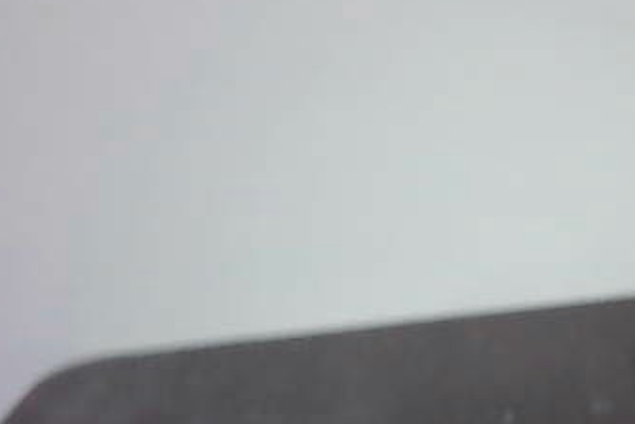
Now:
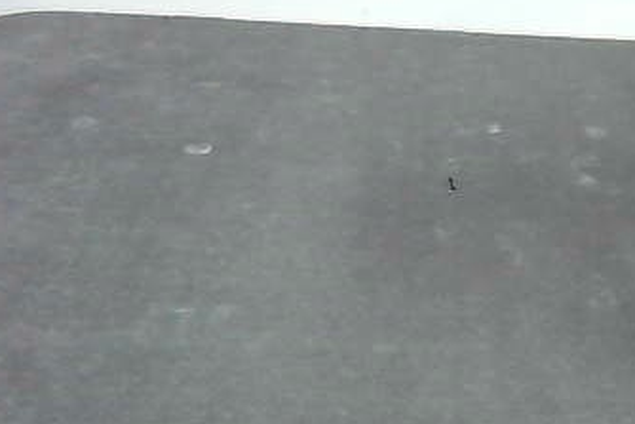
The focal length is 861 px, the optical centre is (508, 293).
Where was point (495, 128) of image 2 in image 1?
[509, 417]
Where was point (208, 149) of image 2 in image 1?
out of view
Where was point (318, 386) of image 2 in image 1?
out of view
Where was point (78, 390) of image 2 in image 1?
out of view
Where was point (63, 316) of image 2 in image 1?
out of view
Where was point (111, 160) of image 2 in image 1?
out of view
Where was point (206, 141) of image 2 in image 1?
out of view
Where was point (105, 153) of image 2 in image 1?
out of view
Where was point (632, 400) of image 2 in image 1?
out of view
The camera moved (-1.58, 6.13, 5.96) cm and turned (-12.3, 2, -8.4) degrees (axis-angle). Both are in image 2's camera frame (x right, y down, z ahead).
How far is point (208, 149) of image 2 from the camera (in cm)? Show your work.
Match in image 1: out of view, so can't triangulate
Depth by eye ≈ 49.7 cm
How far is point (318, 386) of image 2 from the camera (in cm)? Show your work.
Match in image 1: out of view, so can't triangulate
Depth by eye ≈ 32.8 cm
